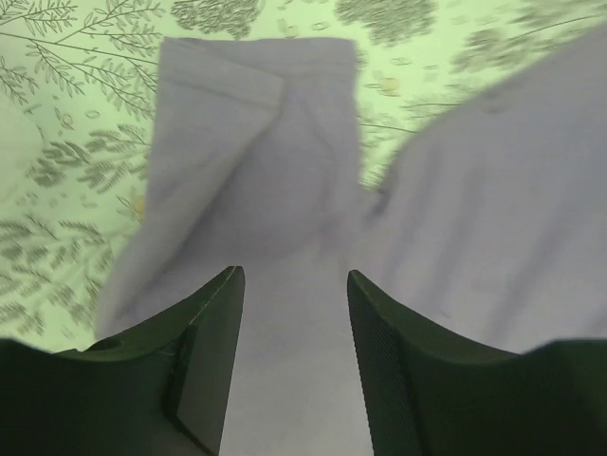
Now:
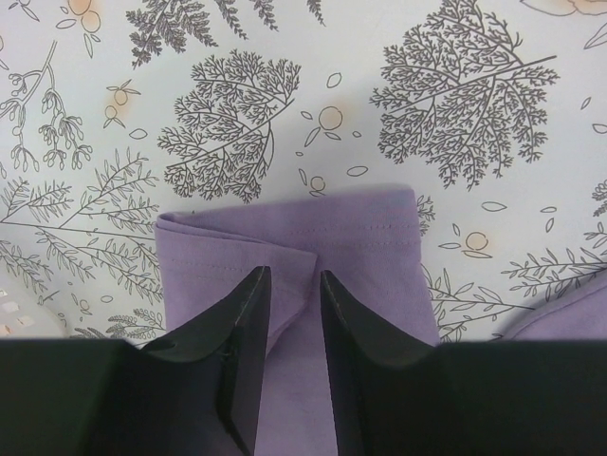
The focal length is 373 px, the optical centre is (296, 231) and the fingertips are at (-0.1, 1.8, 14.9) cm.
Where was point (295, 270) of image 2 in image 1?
[270, 89]
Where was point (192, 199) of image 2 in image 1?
[192, 31]
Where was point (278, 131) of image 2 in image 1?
out of view
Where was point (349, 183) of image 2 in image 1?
[313, 35]
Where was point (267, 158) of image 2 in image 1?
[260, 6]
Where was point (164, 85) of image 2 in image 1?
out of view
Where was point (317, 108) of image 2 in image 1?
out of view
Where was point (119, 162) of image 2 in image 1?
out of view
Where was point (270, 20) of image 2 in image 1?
out of view
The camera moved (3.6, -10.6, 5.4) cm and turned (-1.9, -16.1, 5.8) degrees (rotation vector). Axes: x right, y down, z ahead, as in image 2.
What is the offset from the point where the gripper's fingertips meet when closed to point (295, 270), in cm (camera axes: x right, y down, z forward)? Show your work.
In image 1: (270, 89)
Lens distortion: small
With the camera's turn undone = (270, 89) rotated by (1.9, 16.1, -5.8) degrees = (361, 70)
Shift in y = 70 - 270 = -200 px
Pixels from centre = 70 - 231 = -161 px
Depth = (focal length * move down - pixels from centre * move ahead) / shift = (373 * (-10.6) - (-161) * 5.4) / (-200) = (-3953.8 - (-869.4)) / (-200) = -3084.4 / (-200) = 15.4 cm
Right of the camera = (x - centre x) * depth / focal length = (295 - 296) * 15.4 / 373 = 0.0 cm
Down from the camera = (y - centre y) * depth / focal length = (270 - 231) * 15.4 / 373 = 1.6 cm
From the fingertips = (right, down, depth) - fingertips = (0.0, 1.6, 15.4) - (-0.1, 1.8, 14.9) = (0.1, -0.2, 0.5) cm
If I closed now, would that point be between the fingertips? yes
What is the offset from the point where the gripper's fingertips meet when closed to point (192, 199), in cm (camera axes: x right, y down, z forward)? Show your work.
In image 1: (192, 31)
Lens distortion: small
With the camera's turn undone = (192, 31) rotated by (1.9, 16.1, -5.8) degrees = (279, 30)
Shift in y = 30 - 199 = -169 px
Pixels from centre = 30 - 231 = -201 px
Depth = (focal length * move down - pixels from centre * move ahead) / shift = (373 * (-10.6) - (-201) * 5.4) / (-169) = (-3953.8 - (-1085.4)) / (-169) = -2868.4 / (-169) = 17.0 cm
Right of the camera = (x - centre x) * depth / focal length = (192 - 296) * 17.0 / 373 = -4.7 cm
Down from the camera = (y - centre y) * depth / focal length = (199 - 231) * 17.0 / 373 = -1.5 cm
From the fingertips = (right, down, depth) - fingertips = (-4.7, -1.5, 17.0) - (-0.1, 1.8, 14.9) = (-4.6, -3.3, 2.1) cm
If I closed now, would that point be between the fingertips? no
